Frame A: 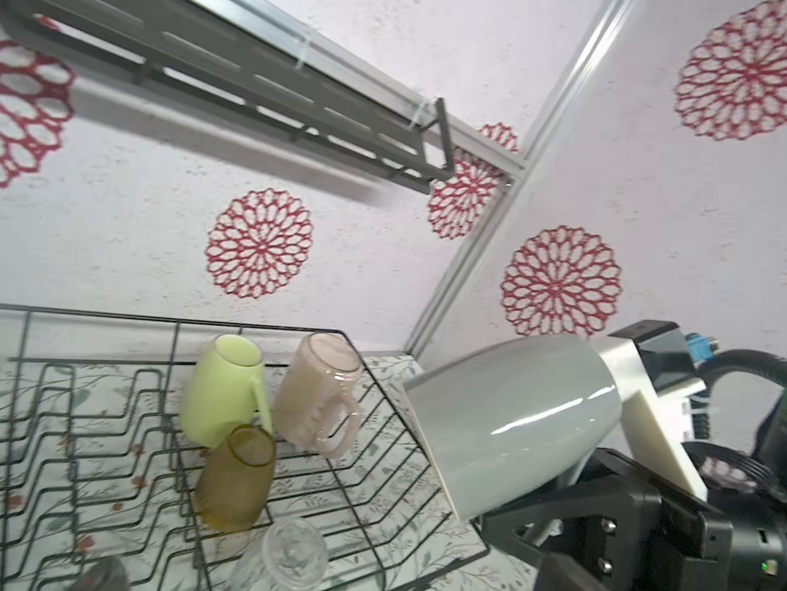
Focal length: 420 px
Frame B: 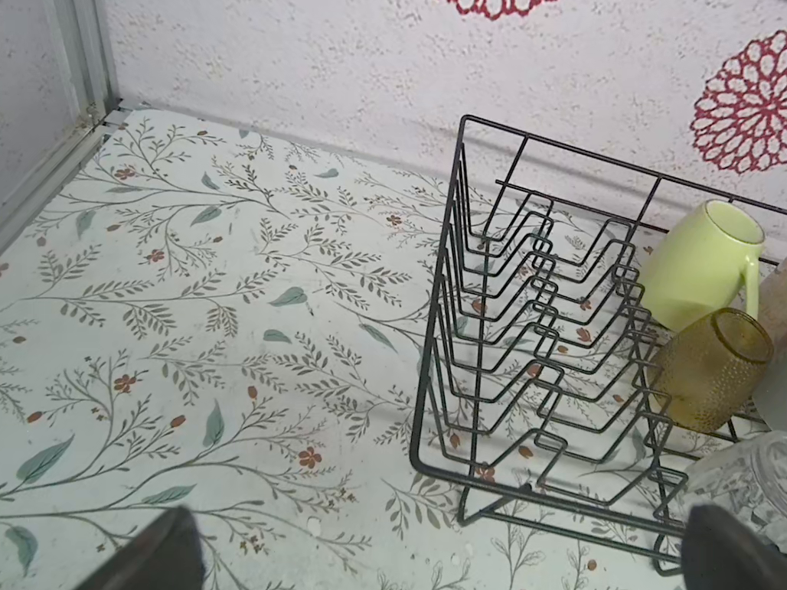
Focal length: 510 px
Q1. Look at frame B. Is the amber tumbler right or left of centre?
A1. right

